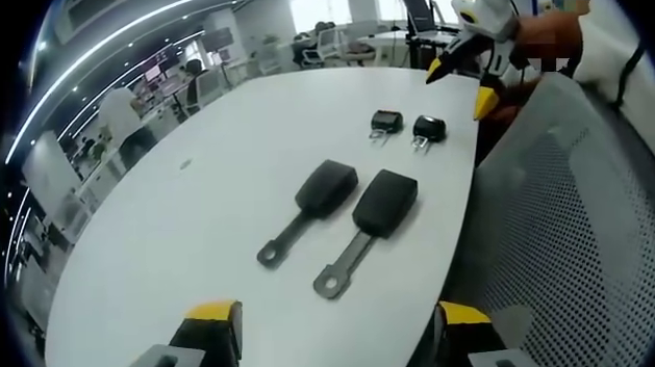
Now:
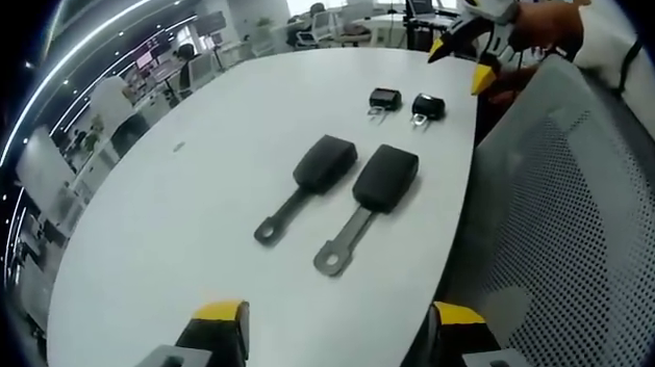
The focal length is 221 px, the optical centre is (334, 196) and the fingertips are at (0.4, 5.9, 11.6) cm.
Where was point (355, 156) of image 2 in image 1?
[356, 181]
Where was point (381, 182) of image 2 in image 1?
[380, 208]
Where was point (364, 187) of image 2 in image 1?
[364, 212]
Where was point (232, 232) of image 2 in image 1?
[235, 253]
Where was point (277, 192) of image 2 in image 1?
[280, 215]
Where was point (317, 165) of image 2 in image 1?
[318, 190]
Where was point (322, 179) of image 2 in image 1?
[323, 203]
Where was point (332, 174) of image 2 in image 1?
[334, 198]
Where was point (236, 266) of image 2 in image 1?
[238, 286]
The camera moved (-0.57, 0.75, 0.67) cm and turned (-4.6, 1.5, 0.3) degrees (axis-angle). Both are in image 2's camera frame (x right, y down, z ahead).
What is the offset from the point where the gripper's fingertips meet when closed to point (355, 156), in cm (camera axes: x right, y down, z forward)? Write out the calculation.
Match in image 1: (356, 181)
Lens distortion: small
Corrected for the turn = (356, 181) rotated by (4.6, -1.5, -0.3) degrees = (350, 163)
Shift in y = 163 - 156 = 7 px, too small to triangulate
Depth: about 27.5 cm
Right of the camera = (x - centre x) * depth / focal length = (355 - 334) * 27.5 / 221 = 2.6 cm
Down from the camera = (y - centre y) * depth / focal length = (156 - 196) * 27.5 / 221 = -5.0 cm
From the fingertips = (right, down, depth) - fingertips = (2.6, -5.0, 27.5) - (0.4, 5.9, 11.6) = (2.2, -10.9, 15.9) cm
Between the fingers? no
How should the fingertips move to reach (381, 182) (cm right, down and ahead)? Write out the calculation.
Match in image 1: (380, 208)
Lens distortion: small
Corrected for the turn = (380, 208) rotated by (4.6, -1.5, -0.3) degrees = (374, 190)
Shift in y = 190 - 182 = 8 px, too small to triangulate
Depth: about 22.0 cm
Right of the camera = (x - centre x) * depth / focal length = (381 - 334) * 22.0 / 221 = 4.7 cm
Down from the camera = (y - centre y) * depth / focal length = (182 - 196) * 22.0 / 221 = -1.4 cm
From the fingertips = (right, down, depth) - fingertips = (4.7, -1.4, 22.0) - (0.4, 5.9, 11.6) = (4.3, -7.3, 10.4) cm
Between the fingers? no
